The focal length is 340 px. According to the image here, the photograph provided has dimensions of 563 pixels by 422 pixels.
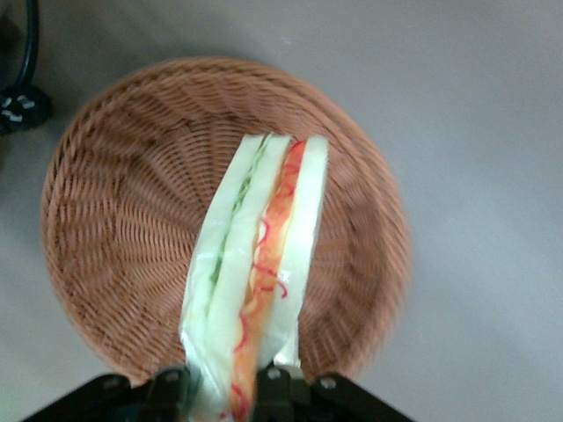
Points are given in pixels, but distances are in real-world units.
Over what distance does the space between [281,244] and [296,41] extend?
195 millimetres

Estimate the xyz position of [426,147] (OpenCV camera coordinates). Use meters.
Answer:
(0.114, -0.055, 0.272)

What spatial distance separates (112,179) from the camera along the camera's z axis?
0.285m

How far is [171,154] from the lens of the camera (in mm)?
287

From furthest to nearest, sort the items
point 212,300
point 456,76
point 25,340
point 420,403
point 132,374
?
1. point 25,340
2. point 420,403
3. point 132,374
4. point 456,76
5. point 212,300

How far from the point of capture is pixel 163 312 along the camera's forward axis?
314 millimetres

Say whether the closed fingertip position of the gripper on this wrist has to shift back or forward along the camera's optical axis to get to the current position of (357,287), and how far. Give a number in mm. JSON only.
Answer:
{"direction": "forward", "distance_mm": 122}

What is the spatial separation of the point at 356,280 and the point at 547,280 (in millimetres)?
161

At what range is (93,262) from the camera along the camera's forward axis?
0.292m

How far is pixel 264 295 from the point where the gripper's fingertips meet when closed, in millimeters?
40

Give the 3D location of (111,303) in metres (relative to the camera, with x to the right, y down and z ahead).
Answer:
(-0.150, 0.077, 0.296)

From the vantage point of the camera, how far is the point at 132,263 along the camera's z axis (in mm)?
311

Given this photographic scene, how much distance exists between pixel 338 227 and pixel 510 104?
0.528 ft

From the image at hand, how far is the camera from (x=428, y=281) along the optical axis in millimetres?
297

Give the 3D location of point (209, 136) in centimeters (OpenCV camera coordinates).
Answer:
(-6.1, -6.5, 28.0)

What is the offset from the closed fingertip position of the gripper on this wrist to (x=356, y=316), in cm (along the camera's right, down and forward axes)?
(7.2, 3.1, 11.7)

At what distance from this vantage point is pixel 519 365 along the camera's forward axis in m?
0.305

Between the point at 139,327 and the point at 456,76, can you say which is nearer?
the point at 456,76

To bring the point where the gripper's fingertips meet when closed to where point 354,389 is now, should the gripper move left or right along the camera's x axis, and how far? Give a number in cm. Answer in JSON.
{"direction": "right", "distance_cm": 3.3}

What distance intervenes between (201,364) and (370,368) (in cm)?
25.0

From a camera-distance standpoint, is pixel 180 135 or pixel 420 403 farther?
pixel 420 403

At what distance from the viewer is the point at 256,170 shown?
0.164 meters

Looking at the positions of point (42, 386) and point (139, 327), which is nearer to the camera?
point (139, 327)

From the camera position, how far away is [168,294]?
0.314 meters

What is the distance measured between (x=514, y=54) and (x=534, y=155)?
0.077m

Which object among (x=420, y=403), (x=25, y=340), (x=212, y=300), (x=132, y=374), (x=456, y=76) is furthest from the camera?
(x=25, y=340)

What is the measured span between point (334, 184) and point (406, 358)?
18.0 cm
